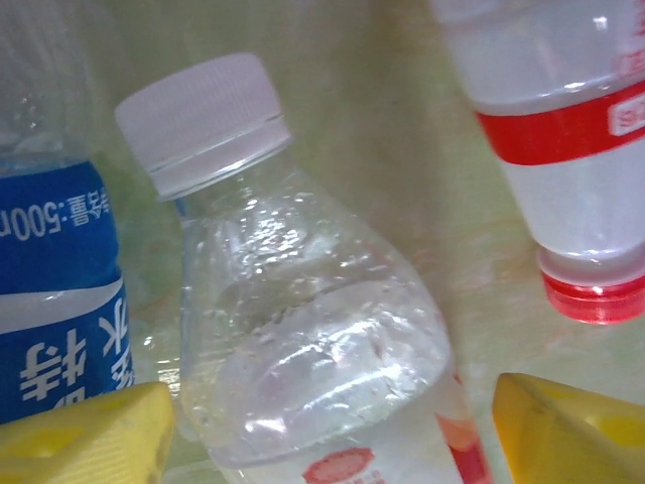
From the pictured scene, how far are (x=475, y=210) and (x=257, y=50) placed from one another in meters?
0.08

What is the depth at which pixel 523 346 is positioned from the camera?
5.91 inches

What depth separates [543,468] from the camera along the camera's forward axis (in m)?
0.07

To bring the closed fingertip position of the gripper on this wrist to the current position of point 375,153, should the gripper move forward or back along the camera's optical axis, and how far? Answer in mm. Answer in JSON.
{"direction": "forward", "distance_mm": 28}

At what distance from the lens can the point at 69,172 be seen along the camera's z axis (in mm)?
78

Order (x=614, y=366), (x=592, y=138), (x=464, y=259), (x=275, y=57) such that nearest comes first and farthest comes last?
(x=592, y=138), (x=275, y=57), (x=464, y=259), (x=614, y=366)

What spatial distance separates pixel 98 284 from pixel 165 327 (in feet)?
0.16

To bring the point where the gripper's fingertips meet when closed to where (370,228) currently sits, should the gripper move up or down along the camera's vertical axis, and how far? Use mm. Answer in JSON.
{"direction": "up", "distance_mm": 41}

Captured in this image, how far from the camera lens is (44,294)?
0.244ft

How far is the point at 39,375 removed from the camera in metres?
0.08

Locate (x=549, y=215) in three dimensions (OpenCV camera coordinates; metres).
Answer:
(0.060, -0.007, 0.104)

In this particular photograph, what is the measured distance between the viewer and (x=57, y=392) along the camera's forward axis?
0.08 metres

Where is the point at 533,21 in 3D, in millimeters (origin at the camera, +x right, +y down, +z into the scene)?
(39, -41, 73)

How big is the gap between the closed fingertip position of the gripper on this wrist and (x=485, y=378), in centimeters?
8.7

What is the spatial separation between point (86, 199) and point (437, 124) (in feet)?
0.32

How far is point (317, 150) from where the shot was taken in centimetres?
11.9

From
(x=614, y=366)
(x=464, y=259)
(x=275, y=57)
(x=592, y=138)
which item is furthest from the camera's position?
(x=614, y=366)

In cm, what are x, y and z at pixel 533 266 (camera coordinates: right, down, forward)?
(7.5, 0.9, 14.0)

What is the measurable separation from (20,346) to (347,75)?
0.332ft

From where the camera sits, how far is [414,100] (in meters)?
0.12

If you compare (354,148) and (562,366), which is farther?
(562,366)

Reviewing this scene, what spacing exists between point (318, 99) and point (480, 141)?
0.05 m

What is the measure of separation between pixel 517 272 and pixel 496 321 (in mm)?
20

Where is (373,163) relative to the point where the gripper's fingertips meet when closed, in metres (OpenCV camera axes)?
(0.013, -0.061, 0.029)

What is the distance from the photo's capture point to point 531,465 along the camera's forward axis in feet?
0.26

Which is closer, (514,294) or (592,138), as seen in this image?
(592,138)

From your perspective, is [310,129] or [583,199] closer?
[583,199]
